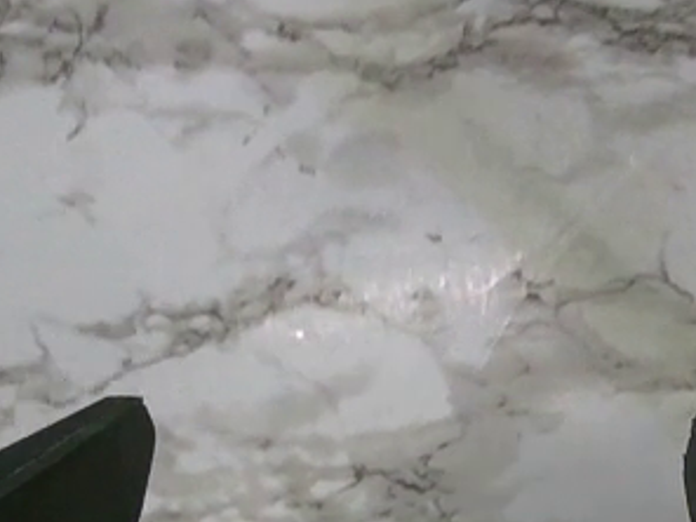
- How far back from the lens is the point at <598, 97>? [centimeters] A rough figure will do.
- around 34cm
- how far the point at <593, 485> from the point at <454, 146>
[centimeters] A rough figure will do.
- around 13cm
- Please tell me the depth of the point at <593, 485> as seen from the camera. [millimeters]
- around 320mm
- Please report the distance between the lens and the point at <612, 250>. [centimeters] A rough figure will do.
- around 33cm
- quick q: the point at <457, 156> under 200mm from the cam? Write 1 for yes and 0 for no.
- 0
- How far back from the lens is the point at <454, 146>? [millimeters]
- around 343mm
